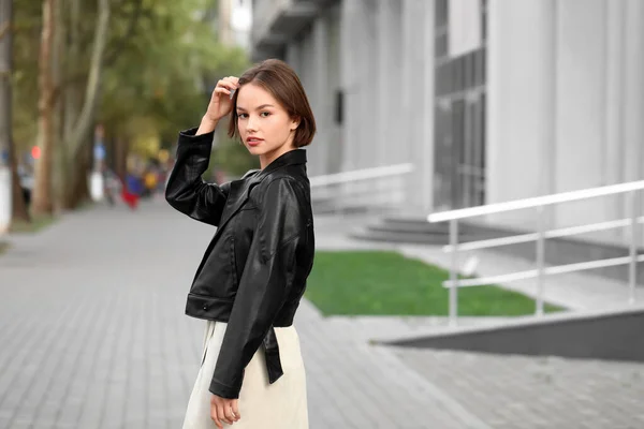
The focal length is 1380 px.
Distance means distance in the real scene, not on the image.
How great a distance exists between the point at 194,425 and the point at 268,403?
209mm

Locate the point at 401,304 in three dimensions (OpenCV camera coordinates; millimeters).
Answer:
(813, 912, 14039)

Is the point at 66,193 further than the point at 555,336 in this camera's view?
Yes

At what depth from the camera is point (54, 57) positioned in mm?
36469

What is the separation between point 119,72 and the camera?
4484 centimetres

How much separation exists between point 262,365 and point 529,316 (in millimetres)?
7011

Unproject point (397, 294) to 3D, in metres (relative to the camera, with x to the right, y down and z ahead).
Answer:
(0.83, 0.88, 15.20)

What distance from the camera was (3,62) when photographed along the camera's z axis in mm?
24859

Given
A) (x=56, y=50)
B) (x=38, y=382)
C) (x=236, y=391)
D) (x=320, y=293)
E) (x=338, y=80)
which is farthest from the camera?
(x=338, y=80)

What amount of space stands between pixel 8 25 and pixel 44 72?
11056mm

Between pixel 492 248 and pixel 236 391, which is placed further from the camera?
pixel 492 248

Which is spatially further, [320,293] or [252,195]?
[320,293]

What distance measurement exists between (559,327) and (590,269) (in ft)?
21.3

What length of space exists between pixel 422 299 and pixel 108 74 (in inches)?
1260

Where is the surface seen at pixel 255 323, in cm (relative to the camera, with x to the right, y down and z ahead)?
(-17, 28, 354)

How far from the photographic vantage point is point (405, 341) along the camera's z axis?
10633 millimetres

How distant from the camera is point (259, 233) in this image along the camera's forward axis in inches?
140

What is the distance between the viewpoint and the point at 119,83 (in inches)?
1789

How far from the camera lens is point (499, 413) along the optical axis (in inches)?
316

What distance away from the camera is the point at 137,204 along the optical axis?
52.0 metres

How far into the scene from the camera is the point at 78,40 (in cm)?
4159

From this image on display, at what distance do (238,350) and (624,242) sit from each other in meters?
13.0

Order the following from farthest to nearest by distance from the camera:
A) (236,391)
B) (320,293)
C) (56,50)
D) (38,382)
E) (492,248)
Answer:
1. (56,50)
2. (492,248)
3. (320,293)
4. (38,382)
5. (236,391)
